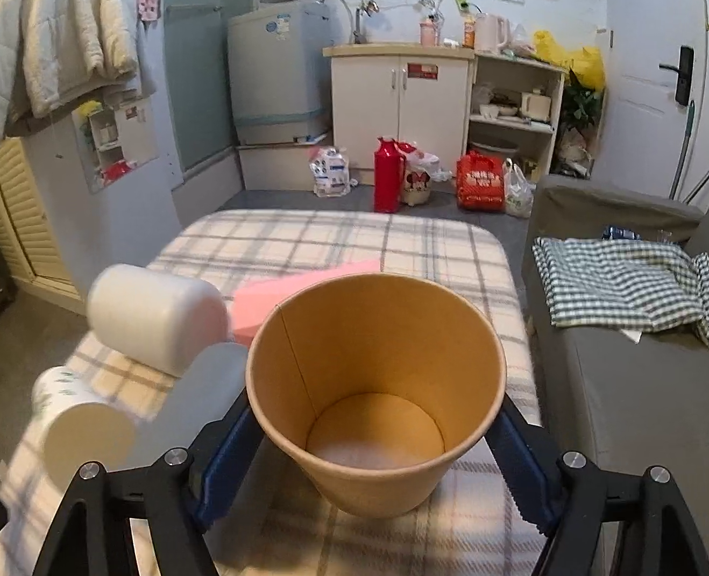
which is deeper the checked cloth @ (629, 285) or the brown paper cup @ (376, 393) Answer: the checked cloth
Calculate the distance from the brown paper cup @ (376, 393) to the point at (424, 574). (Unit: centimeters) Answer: 10.4 centimetres
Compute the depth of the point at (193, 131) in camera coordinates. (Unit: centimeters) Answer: 142.3 centimetres
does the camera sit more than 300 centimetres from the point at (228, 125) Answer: no
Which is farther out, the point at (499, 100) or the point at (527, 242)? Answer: the point at (499, 100)
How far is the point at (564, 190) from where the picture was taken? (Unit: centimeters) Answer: 69.4 centimetres
